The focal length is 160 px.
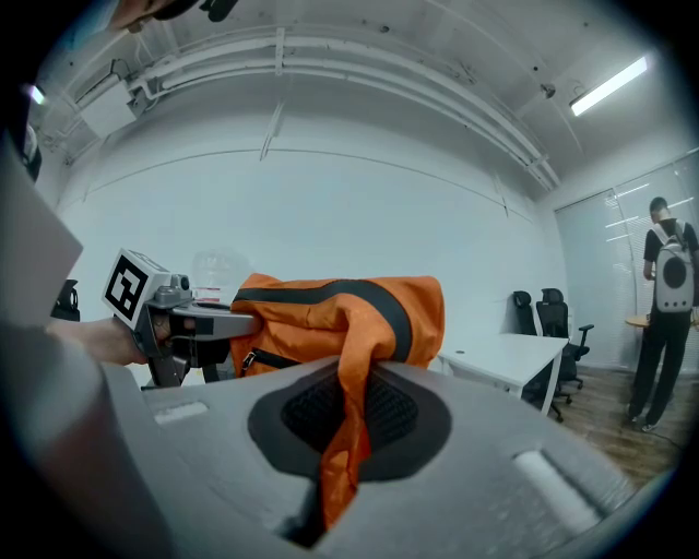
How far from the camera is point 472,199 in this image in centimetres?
137.2

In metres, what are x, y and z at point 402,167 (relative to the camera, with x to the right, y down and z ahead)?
(0.409, -0.884, 1.196)

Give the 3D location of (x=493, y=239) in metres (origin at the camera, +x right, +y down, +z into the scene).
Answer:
(1.424, -0.357, 1.367)

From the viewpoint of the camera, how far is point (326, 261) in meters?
0.947

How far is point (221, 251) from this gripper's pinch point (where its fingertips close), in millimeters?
802

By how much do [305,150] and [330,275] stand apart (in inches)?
37.09

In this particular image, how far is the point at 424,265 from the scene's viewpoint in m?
1.109

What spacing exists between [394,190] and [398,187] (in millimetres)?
50

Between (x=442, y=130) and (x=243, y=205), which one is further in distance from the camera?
(x=442, y=130)

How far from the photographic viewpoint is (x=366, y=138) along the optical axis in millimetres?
1162

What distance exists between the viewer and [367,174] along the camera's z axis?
43.38 inches

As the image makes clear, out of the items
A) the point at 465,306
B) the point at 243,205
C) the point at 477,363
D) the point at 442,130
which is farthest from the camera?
the point at 442,130

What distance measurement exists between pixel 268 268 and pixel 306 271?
8.52 inches

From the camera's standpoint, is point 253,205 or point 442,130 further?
point 442,130

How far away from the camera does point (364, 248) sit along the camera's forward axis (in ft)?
3.330

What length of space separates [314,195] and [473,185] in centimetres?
167.2

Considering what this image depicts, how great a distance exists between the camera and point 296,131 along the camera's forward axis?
102.1 cm

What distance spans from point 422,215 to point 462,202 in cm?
57.5

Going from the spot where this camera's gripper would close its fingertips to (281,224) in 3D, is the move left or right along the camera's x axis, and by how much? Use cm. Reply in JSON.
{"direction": "left", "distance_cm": 41.5}

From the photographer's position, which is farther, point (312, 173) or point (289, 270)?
point (312, 173)

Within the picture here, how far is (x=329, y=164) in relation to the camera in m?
1.041

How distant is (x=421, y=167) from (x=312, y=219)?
3.551 ft

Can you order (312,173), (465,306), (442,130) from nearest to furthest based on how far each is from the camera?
(312,173) → (465,306) → (442,130)

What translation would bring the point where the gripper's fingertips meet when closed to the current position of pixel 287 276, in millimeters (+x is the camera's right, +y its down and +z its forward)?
(-354, -42, 777)

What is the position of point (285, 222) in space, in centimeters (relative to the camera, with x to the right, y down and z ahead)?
(-39.9, -31.2, 91.9)

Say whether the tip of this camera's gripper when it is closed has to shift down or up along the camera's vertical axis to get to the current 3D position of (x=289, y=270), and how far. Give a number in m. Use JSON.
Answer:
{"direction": "up", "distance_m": 0.078}

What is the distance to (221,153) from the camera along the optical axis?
33.93 inches
